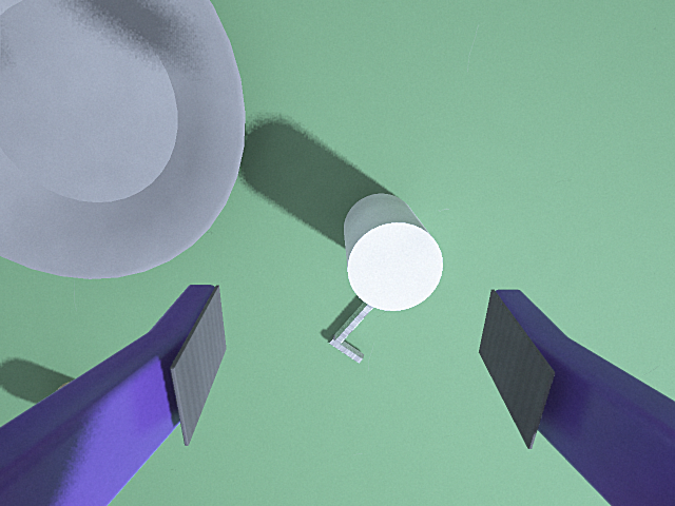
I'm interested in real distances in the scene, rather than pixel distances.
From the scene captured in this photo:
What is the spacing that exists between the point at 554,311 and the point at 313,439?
182mm

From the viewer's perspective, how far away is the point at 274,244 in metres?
0.23

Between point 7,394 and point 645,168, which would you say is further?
point 7,394

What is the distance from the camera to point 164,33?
18.8cm

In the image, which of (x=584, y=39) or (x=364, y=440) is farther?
(x=364, y=440)

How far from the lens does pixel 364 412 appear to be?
0.28 m

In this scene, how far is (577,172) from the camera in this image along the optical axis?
222 mm

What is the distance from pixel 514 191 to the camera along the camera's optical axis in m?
0.23

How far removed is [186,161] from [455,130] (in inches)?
5.57

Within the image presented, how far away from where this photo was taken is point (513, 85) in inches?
8.13

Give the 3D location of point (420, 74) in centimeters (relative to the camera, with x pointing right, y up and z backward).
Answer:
(4.2, 9.0, -20.4)

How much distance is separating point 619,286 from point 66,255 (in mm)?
318

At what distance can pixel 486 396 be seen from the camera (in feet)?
0.90

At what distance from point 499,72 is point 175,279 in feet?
0.69

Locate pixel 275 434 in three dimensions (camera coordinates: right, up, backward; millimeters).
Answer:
(-43, -127, -283)

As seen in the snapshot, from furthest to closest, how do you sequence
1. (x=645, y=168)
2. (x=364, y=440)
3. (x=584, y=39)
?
(x=364, y=440), (x=645, y=168), (x=584, y=39)

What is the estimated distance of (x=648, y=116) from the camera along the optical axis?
21.3 cm
